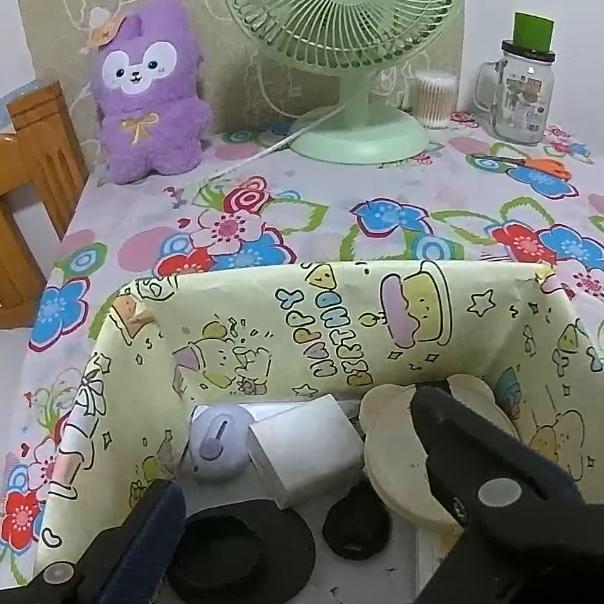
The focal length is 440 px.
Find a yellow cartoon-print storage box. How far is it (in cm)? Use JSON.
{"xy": [308, 331], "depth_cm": 19.3}
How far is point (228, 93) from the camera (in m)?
0.486
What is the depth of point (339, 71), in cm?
35.0
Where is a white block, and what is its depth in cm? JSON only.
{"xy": [304, 453], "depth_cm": 19.3}
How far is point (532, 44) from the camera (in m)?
0.389
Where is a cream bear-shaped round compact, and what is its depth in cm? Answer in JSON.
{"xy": [395, 453], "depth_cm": 18.5}
